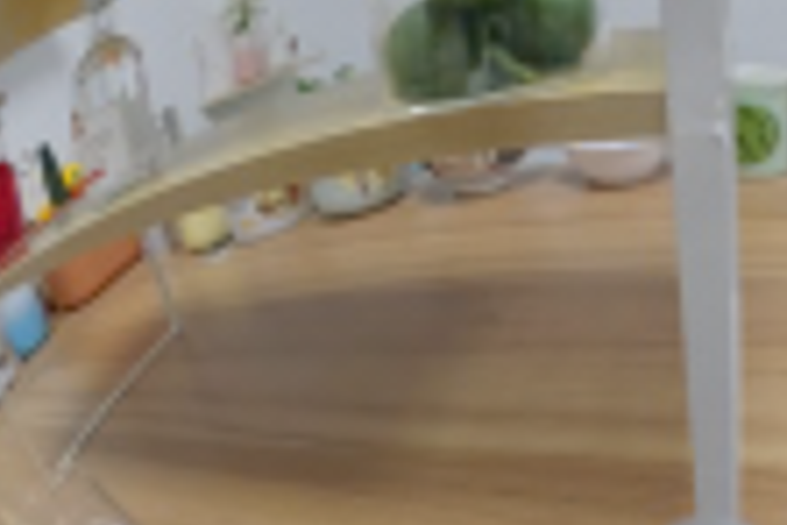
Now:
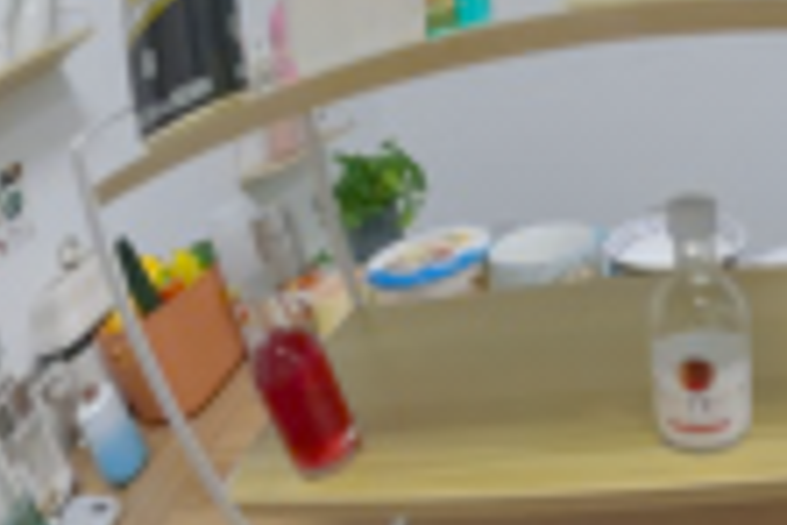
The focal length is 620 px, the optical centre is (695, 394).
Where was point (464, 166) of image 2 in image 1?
hidden
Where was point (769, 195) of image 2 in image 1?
hidden
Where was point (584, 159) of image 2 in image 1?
hidden
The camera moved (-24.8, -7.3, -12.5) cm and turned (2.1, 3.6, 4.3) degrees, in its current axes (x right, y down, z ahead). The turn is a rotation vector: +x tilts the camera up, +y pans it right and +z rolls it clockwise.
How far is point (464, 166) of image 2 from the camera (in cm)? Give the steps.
Match in image 1: hidden, so can't triangulate
Depth by eye ≈ 190.9 cm
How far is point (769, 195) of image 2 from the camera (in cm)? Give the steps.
Match in image 1: hidden, so can't triangulate
Depth by eye ≈ 203.2 cm
